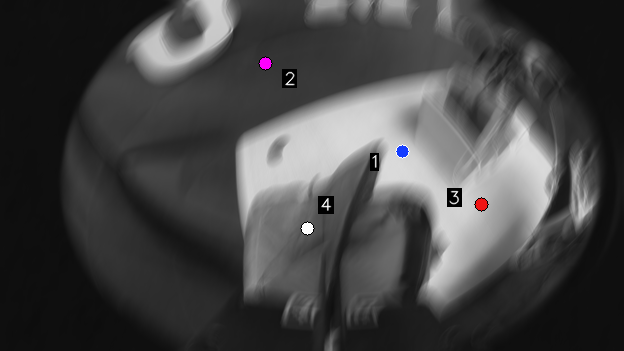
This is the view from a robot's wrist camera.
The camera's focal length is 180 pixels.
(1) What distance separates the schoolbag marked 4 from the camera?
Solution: Maybe 35.1 centimeters.
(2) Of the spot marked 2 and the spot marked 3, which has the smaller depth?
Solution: That would be the spot marked 3.
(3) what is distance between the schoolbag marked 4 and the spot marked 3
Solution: My estimate is 45.0 centimeters.
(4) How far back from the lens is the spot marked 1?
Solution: 44.6 centimeters.
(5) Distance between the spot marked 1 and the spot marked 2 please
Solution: Approximately 48.1 centimeters.
